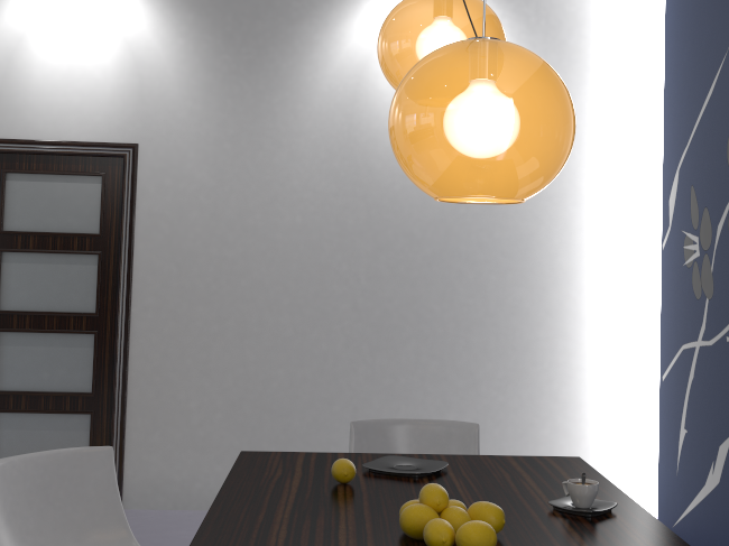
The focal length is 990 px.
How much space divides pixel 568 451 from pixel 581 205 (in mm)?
1428

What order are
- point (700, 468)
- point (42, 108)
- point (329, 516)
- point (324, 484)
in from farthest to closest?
point (42, 108)
point (700, 468)
point (324, 484)
point (329, 516)

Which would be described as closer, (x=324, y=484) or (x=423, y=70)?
(x=423, y=70)

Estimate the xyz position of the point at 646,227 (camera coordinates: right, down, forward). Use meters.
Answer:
(1.66, -0.27, 5.78)

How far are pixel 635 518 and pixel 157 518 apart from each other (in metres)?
3.59

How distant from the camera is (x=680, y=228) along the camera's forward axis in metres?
5.18

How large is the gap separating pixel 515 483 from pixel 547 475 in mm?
167

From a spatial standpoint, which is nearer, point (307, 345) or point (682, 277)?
point (682, 277)

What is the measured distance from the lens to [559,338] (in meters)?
5.78

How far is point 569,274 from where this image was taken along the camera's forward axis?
5775mm

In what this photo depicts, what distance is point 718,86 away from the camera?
466cm

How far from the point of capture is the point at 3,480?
295cm

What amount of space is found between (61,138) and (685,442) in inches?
149

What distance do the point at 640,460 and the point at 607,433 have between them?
9.9 inches

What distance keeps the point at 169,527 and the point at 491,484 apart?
2939mm

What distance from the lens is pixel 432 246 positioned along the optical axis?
5.76 meters

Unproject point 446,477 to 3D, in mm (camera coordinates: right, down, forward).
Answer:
(245, 601, 2971)

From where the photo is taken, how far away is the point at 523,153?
1.74 metres

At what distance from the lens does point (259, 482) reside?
2846 mm

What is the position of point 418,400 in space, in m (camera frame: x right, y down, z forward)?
(0.31, 0.73, 5.76)

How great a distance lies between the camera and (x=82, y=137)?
571 cm

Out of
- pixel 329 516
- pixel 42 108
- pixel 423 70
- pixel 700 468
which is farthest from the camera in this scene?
pixel 42 108

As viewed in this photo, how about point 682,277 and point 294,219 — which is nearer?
point 682,277
